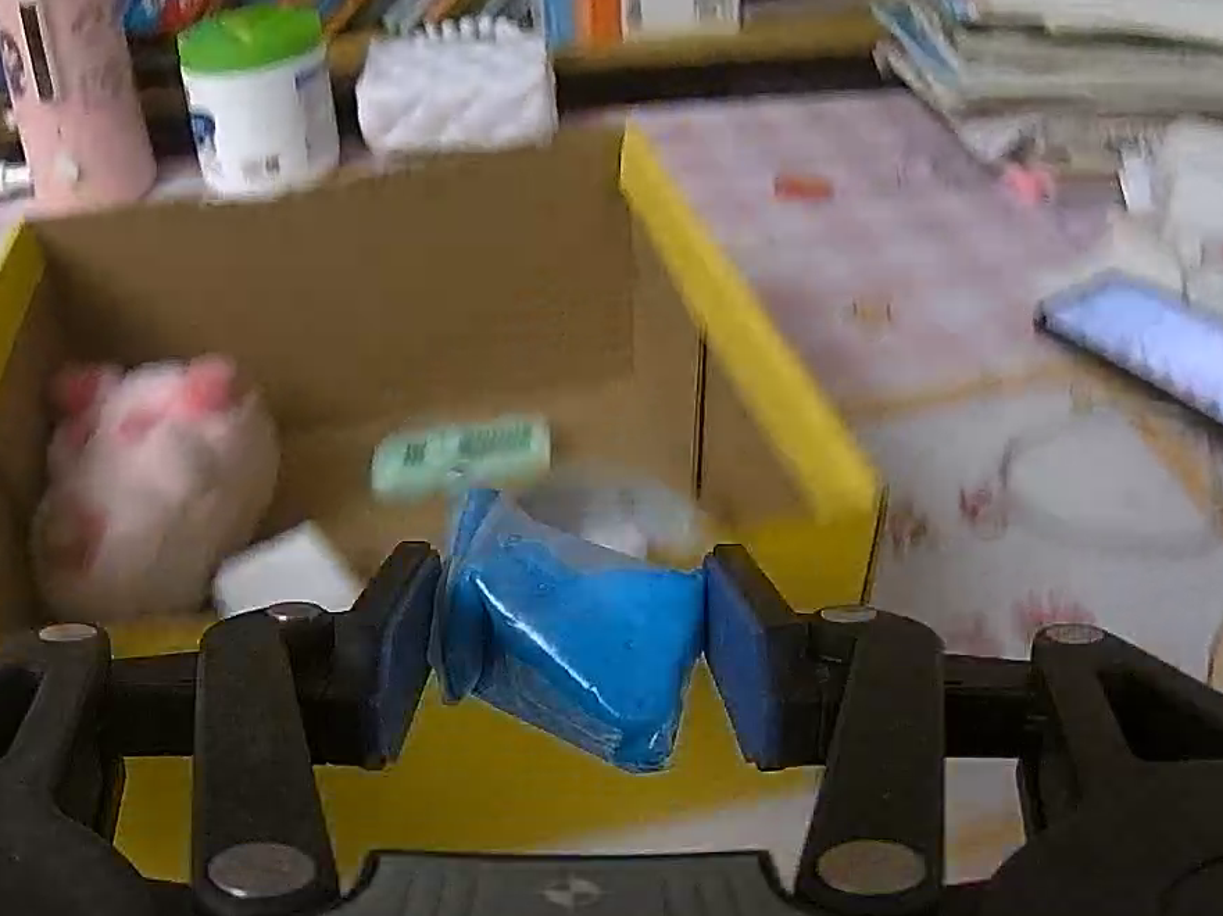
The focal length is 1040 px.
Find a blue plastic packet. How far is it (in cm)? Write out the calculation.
Pixel: (569, 634)
Opposite edges: (444, 588), (687, 681)
Size in pixels = sqrt((687 - 444)^2 + (681 - 588)^2) = 260 px
True size: about 3.1 cm
Distance = focal length * true size / size in pixels = 1040 * 3.1 / 260 = 12.4 cm
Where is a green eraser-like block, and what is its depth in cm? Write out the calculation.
Pixel: (456, 454)
Opposite edges: (370, 472), (551, 445)
Size in pixels = sqrt((551 - 370)^2 + (472 - 445)^2) = 183 px
True size: about 6.9 cm
Distance = focal length * true size / size in pixels = 1040 * 6.9 / 183 = 39.2 cm
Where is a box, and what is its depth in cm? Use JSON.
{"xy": [739, 317], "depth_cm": 27.7}
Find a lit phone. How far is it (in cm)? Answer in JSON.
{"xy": [1198, 360], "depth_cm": 40.1}
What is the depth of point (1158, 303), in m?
0.447
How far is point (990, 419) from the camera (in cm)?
40.8
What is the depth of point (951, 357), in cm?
44.7
